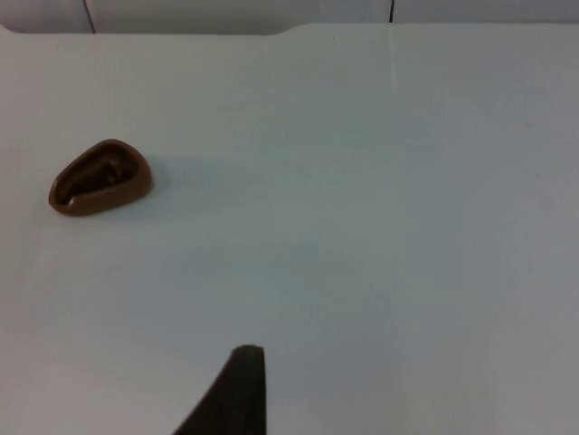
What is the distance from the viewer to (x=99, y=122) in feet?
2.015

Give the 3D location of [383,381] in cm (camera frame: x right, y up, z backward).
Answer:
(6.9, -10.9, -40.5)

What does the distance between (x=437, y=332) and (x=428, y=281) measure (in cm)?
4.9

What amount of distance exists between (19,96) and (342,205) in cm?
40.9

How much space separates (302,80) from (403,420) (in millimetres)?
416

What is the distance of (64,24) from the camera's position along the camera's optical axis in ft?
2.478

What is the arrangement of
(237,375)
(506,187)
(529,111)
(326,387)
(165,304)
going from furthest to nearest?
1. (529,111)
2. (506,187)
3. (165,304)
4. (326,387)
5. (237,375)

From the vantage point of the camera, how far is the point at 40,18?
751 mm

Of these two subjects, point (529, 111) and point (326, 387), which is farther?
point (529, 111)

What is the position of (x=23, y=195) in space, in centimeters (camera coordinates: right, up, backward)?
(-25.8, 3.7, -54.3)

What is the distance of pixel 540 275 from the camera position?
1.519 feet

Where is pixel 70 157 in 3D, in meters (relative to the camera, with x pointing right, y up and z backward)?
(-0.227, 0.079, -0.578)

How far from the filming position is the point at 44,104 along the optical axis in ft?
2.092

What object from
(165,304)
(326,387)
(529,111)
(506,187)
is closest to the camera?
(326,387)

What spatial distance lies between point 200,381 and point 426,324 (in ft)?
0.589

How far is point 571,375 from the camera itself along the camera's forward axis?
0.405 meters

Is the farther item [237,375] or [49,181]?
[49,181]

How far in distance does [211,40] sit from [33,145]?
264 mm

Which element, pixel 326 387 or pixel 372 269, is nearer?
pixel 326 387

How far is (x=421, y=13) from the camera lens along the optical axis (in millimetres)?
717

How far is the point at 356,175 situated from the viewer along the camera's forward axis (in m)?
0.548

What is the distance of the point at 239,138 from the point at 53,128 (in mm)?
206

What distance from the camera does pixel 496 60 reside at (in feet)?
2.199
